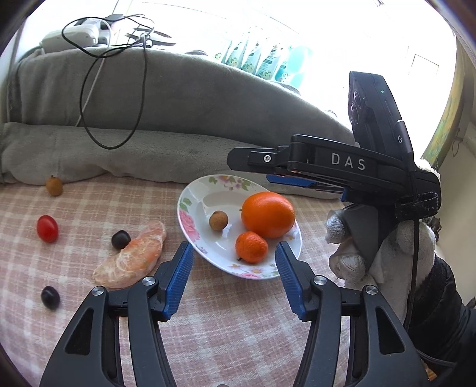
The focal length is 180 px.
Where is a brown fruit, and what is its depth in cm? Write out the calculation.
Pixel: (219, 219)
Endpoints: (211, 227), (225, 213)
Size in pixels = √((225 - 211)² + (227 - 213)²) = 20 px
True size ≈ 2.6 cm
Distance from the camera = focal length · true size / size in pixels = 180 · 2.6 / 20 = 23.4 cm
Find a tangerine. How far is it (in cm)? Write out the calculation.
Pixel: (267, 212)
Endpoints: (243, 202), (292, 226)
Size in pixels = √((292 - 243)² + (226 - 202)²) = 55 px
True size ≈ 7.3 cm
Distance from the camera = focal length · true size / size in pixels = 180 · 7.3 / 55 = 23.9 cm
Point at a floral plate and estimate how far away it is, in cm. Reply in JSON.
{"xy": [207, 195], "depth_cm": 26.9}
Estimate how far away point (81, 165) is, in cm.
19.6
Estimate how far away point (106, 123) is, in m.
0.221
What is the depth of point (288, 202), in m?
0.244
